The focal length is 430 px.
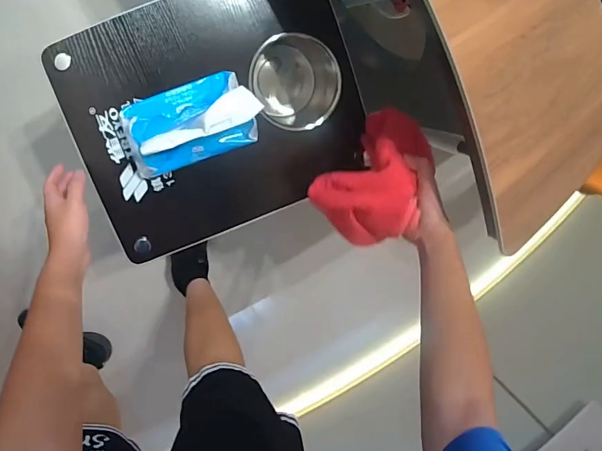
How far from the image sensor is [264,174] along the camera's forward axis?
58.8 cm

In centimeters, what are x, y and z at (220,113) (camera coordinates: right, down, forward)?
(-8.8, -12.5, 45.6)

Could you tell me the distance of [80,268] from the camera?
0.41 metres

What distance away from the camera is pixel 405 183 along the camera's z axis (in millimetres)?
527

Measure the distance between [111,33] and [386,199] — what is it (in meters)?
0.40

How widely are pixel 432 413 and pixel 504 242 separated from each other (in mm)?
218

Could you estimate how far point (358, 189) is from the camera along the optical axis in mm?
525

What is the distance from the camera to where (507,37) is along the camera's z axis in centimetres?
39.1

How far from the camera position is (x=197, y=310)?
907 millimetres

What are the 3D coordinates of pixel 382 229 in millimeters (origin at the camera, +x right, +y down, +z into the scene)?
(102, 6, 523)

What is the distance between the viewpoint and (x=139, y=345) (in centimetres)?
116.8

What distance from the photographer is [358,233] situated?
0.55 metres

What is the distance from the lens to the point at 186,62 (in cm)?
49.8

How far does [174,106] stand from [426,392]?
0.45m

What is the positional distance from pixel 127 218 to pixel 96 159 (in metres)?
0.09

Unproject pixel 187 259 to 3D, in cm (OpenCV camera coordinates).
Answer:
(-27.9, 8.6, 102.4)
